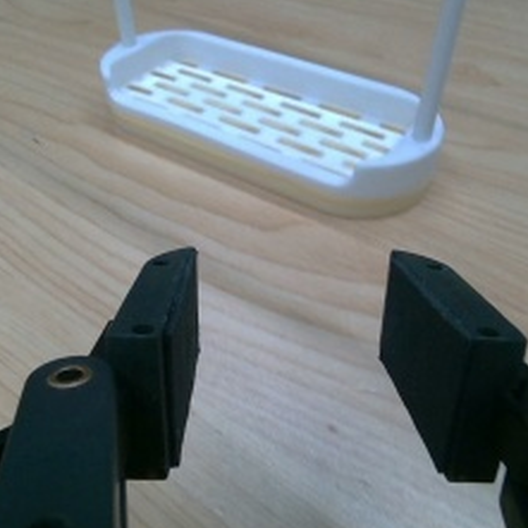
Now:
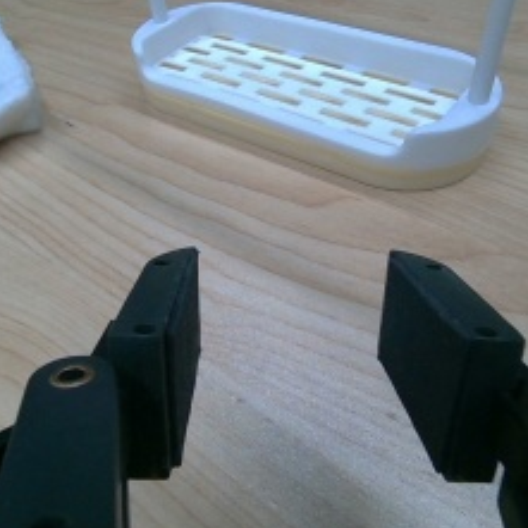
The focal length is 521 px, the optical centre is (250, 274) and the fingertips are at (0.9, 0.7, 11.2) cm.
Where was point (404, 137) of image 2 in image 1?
[355, 168]
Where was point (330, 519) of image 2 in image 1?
[270, 524]
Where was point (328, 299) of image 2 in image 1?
[278, 318]
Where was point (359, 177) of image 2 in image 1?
[312, 204]
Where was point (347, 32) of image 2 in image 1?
[307, 67]
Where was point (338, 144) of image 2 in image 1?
[293, 172]
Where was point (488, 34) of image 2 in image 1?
[432, 73]
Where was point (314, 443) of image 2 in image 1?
[259, 453]
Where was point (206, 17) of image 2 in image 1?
[174, 45]
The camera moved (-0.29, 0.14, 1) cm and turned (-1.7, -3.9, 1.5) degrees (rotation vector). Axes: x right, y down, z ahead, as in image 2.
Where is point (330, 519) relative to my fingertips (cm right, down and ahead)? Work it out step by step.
Match in image 1: (270, 524)
Lens distortion: small
Corrected for the turn = (270, 524) rotated by (1.7, 3.9, -1.5) degrees = (311, 505)
Shift in x = 311 - 330 = -19 px
Pixels from centre = 311 - 250 = 61 px
Depth = (focal length * move right - pixels from centre * move ahead) / shift = (521 * (-0.29) - 61 * 1) / (-19) = (-151.09 - 61) / (-19) = -212.09 / (-19) = 11.2 cm
Right of the camera = (x - centre x) * depth / focal length = (330 - 250) * 11.2 / 521 = 1.7 cm
Down from the camera = (y - centre y) * depth / focal length = (519 - 274) * 11.2 / 521 = 5.3 cm
Offset = (right, down, depth) - fingertips = (1.7, 5.3, 11.2) - (0.9, 0.7, 11.2) = (0.8, 4.6, 0.0) cm
Between the fingers? no
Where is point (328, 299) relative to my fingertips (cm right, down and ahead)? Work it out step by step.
Match in image 1: (278, 318)
Lens distortion: small
Corrected for the turn = (278, 318) rotated by (1.7, 3.9, -1.5) degrees = (315, 301)
Shift in x = 315 - 328 = -13 px
Pixels from centre = 315 - 250 = 65 px
Depth = (focal length * move right - pixels from centre * move ahead) / shift = (521 * (-0.29) - 65 * 1) / (-13) = (-151.09 - 65) / (-13) = -216.09 / (-13) = 16.6 cm
Right of the camera = (x - centre x) * depth / focal length = (328 - 250) * 16.6 / 521 = 2.5 cm
Down from the camera = (y - centre y) * depth / focal length = (299 - 274) * 16.6 / 521 = 0.8 cm
Offset = (right, down, depth) - fingertips = (2.5, 0.8, 16.6) - (0.9, 0.7, 11.2) = (1.6, 0.1, 5.4) cm
Between the fingers? no
